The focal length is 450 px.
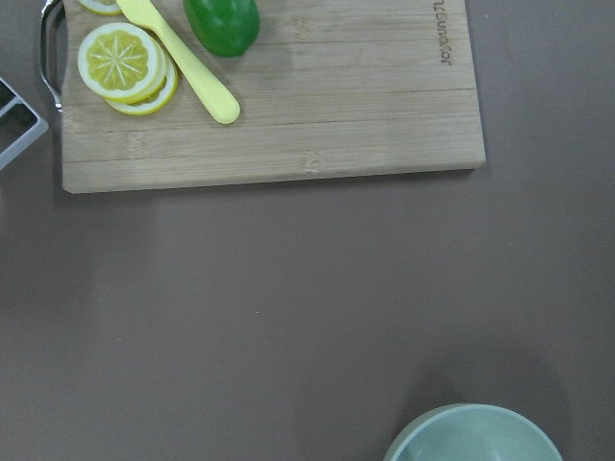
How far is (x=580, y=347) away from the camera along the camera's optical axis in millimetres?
370

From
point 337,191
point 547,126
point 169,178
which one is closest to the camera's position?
point 169,178

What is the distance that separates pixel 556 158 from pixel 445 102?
0.112 meters

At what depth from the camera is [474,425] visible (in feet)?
1.130

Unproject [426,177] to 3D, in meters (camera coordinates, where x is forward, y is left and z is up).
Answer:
(0.376, -0.099, 0.047)

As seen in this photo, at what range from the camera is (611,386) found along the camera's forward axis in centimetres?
36.9

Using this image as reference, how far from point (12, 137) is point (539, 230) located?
1.417 ft

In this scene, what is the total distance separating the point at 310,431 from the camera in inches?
13.46

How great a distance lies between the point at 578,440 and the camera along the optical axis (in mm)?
361

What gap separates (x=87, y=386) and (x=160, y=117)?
21.0 centimetres

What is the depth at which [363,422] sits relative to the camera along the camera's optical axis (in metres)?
0.347

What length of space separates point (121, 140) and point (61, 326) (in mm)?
146

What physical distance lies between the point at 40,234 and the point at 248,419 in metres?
0.211

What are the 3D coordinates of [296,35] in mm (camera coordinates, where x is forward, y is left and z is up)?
(367, 9, 163)

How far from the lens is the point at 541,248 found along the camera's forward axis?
14.85 inches

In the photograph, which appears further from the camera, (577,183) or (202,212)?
(577,183)

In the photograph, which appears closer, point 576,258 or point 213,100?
point 213,100

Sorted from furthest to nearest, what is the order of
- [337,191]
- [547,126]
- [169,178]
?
[547,126]
[337,191]
[169,178]

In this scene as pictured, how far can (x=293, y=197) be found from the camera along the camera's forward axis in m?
0.363

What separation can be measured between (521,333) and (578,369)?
5.7cm

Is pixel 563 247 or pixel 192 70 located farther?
pixel 563 247

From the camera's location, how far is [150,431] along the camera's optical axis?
0.331 metres

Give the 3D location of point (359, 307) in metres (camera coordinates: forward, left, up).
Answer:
(0.357, -0.041, -0.060)
